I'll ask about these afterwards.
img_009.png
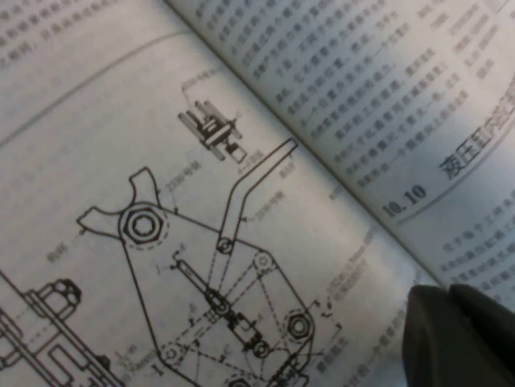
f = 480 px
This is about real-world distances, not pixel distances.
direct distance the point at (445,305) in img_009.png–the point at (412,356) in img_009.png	1.6 cm
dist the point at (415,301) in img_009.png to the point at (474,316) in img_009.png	1.3 cm
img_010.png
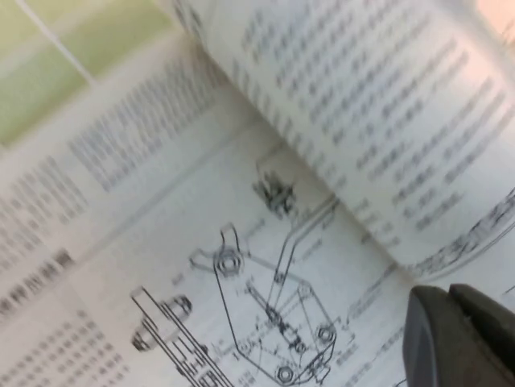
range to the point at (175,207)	19.8 cm
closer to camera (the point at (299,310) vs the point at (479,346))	the point at (479,346)
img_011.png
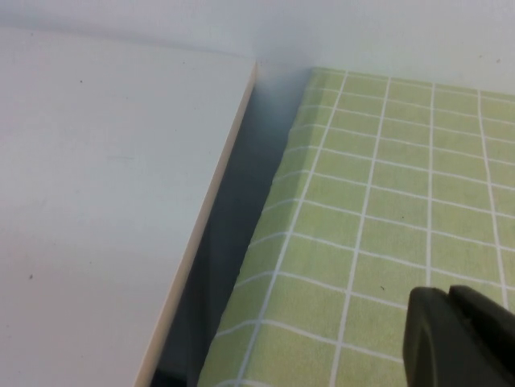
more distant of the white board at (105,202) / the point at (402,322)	the white board at (105,202)
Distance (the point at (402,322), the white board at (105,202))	22.6 cm
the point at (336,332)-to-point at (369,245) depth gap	5.9 cm
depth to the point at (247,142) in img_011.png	66.2 cm
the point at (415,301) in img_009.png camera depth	10.6 cm
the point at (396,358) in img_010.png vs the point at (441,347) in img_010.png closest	the point at (441,347) in img_010.png
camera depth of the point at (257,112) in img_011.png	63.0 cm
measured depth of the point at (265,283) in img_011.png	31.2 cm
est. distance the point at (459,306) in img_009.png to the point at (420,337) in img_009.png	1.0 cm
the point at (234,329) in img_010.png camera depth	19.5 cm
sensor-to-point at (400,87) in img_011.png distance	54.1 cm
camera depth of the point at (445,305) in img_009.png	9.9 cm
